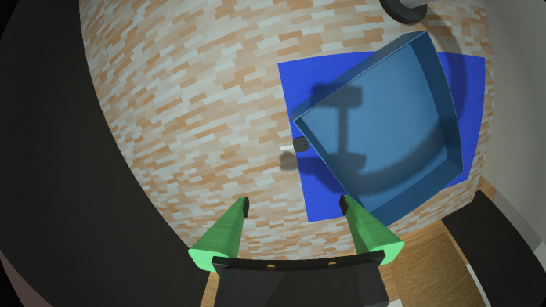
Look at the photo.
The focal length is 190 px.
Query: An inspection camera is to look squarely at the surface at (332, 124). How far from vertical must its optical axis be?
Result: roughly 0°
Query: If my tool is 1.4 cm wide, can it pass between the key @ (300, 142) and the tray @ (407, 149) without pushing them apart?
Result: nope
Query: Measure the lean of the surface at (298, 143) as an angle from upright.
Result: roughly 90°
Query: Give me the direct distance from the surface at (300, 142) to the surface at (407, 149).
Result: roughly 21.3 cm
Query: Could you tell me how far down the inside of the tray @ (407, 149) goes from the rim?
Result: roughly 5.9 cm
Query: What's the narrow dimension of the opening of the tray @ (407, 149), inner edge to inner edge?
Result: roughly 23.3 cm
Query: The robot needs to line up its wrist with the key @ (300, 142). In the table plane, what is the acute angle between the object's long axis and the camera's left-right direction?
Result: roughly 13°
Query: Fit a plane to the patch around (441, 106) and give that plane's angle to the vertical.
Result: roughly 0°
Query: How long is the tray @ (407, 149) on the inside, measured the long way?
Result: roughly 28.8 cm
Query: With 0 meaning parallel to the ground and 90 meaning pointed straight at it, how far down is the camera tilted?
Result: roughly 63°
